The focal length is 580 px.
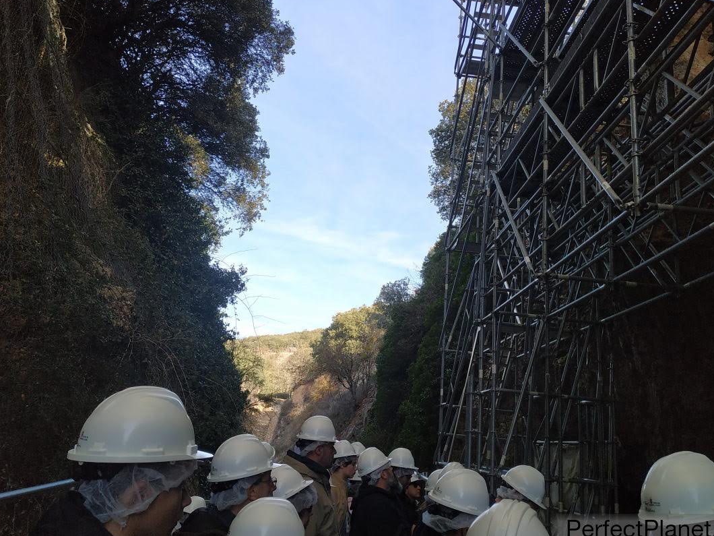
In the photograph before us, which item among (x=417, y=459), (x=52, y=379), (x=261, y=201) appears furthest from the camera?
(x=261, y=201)

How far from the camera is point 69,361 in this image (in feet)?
24.7

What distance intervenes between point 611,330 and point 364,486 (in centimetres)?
476

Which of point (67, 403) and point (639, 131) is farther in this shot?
point (67, 403)

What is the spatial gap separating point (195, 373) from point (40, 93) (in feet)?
16.9

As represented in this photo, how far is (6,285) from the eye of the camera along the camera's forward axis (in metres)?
6.80

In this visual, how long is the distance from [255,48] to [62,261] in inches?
346

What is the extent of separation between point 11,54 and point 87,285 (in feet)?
10.6

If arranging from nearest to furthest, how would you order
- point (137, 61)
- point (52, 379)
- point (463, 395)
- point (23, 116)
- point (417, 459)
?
point (23, 116) < point (52, 379) < point (463, 395) < point (137, 61) < point (417, 459)

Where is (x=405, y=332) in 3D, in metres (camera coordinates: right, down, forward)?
(1.64, 2.13, 19.40)

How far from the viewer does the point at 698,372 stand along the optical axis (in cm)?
769

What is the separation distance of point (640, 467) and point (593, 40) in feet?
19.4

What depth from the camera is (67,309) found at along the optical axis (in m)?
7.49

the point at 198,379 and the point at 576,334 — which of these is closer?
the point at 576,334

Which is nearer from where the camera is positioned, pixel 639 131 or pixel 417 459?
pixel 639 131

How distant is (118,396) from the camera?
6.82 feet

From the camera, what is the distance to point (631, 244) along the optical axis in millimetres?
6344

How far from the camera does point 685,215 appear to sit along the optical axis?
7.96m

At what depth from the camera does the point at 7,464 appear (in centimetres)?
686

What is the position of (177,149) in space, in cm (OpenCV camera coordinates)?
(-366, -243, 1194)

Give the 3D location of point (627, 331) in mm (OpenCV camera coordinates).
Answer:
(4220, 987, 8937)

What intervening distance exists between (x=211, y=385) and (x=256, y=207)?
28.0 ft

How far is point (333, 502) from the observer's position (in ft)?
13.7
